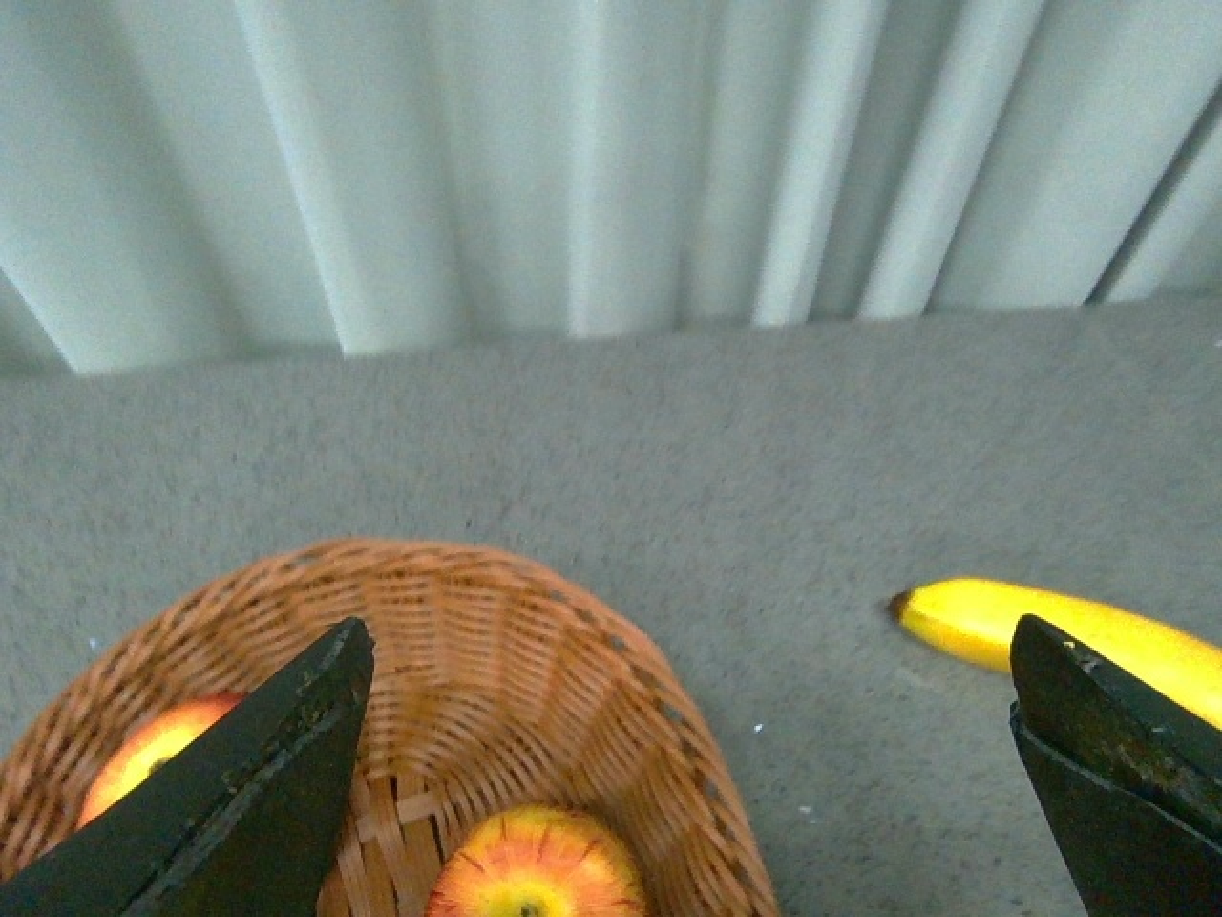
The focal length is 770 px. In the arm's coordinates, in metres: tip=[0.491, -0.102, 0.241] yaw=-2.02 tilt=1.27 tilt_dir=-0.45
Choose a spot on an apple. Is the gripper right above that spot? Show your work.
Apple: pixel (537, 860)
Going straight down, the gripper lands: below the picture
Offset right in the picture ≈ -0.024 m
Offset up in the picture ≈ 0.012 m
Picture right, in the arm's axes = (cos(yaw), sin(yaw)) = (cos(-2.02), sin(-2.02)) = (-0.434, -0.901)
Picture up, in the arm's axes = (-sin(yaw), cos(yaw)) = (0.901, -0.434)
Move = offset right * picture right + offset up * picture up = -0.024 * (-0.434, -0.901) + 0.012 * (0.901, -0.434) = (0.021, 0.016) m
Goal = tip + move = (0.491, -0.102) + (0.021, 0.016) = (0.512, -0.086) m
Distance to move = sqrt(0.021^2 + 0.016^2) = 0.026 m
Lined up (within 0.02 m)? 0.026 >= 0.02, so no
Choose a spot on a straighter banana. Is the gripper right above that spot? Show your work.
Straighter banana: pixel (965, 619)
Going straight down, the gripper lands: below the picture
Offset right in the picture ≈ 0.148 m
Offset up in the picture ≈ 0.120 m
Picture right, in the arm's axes = (cos(yaw), sin(yaw)) = (cos(-2.02), sin(-2.02)) = (-0.434, -0.901)
Picture up, in the arm's axes = (-sin(yaw), cos(yaw)) = (0.901, -0.434)
Move = offset right * picture right + offset up * picture up = 0.148 * (-0.434, -0.901) + 0.120 * (0.901, -0.434) = (0.044, -0.185) m
Goal = tip + move = (0.491, -0.102) + (0.044, -0.185) = (0.535, -0.287) m
Distance to move = sqrt(0.044^2 + (-0.185)^2) = 0.190 m
Lined up (within 0.02 m)? 0.190 >= 0.02, so no
